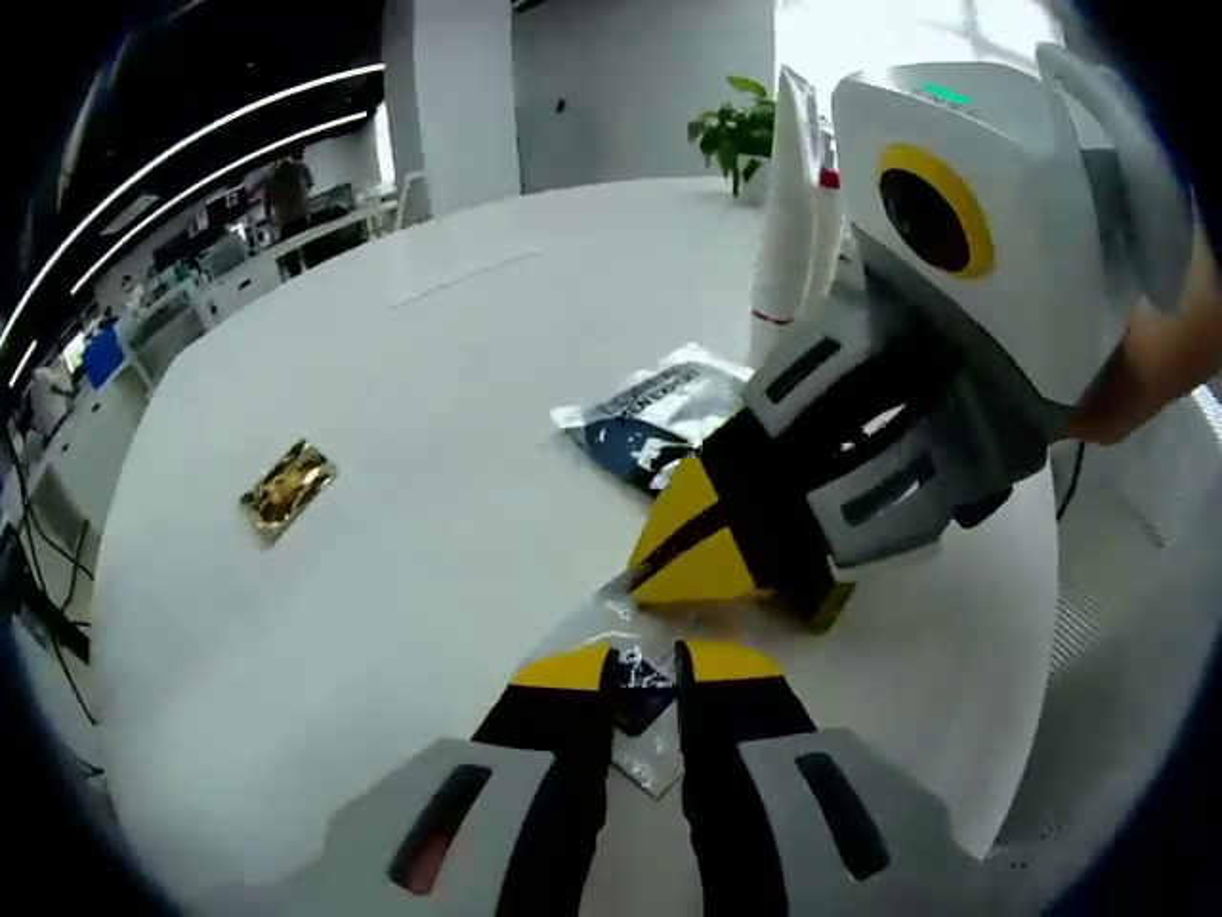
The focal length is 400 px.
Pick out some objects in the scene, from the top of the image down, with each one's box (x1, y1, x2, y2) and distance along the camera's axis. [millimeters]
1. white tube: [747, 67, 823, 369]; 198 mm
2. green potted plant: [687, 75, 775, 201]; 680 mm
3. gold foil packet: [239, 439, 338, 543]; 185 mm

